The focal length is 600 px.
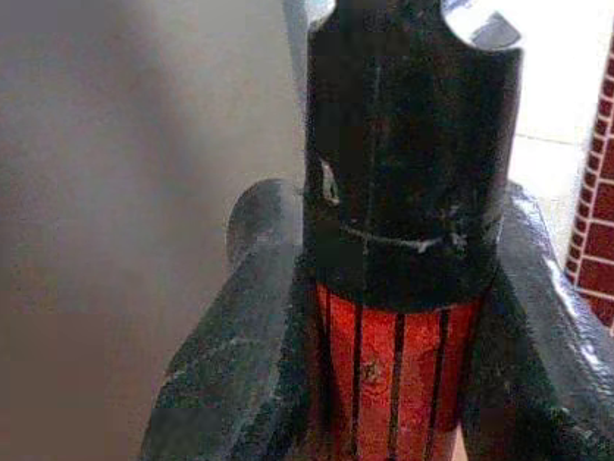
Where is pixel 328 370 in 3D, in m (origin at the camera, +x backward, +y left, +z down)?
(-0.078, -0.003, 0.018)

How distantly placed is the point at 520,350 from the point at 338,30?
3.8 cm

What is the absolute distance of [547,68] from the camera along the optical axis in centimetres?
50.7

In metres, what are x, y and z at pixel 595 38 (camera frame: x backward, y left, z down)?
(-0.471, -0.239, -0.158)

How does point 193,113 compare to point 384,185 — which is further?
point 193,113

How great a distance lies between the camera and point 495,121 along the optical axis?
59 mm

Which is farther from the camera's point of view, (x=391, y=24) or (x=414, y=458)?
(x=414, y=458)

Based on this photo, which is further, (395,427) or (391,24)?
(395,427)

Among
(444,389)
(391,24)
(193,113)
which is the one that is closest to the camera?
(391,24)

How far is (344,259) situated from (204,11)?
40.6 centimetres

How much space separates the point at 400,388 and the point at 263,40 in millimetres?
463

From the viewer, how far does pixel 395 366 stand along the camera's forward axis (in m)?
0.07

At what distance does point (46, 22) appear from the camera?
12.78 inches

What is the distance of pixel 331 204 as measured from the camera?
0.217 ft

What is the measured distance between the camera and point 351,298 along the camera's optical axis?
0.07 meters

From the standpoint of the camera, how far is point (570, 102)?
1.686 ft

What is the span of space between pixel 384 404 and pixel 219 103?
418 mm

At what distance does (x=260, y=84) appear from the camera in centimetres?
50.9

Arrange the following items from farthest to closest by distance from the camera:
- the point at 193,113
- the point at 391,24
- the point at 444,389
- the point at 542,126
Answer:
1. the point at 542,126
2. the point at 193,113
3. the point at 444,389
4. the point at 391,24

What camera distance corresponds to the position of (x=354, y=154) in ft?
0.20

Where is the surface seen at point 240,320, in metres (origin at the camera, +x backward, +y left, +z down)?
(-0.066, 0.007, 0.010)
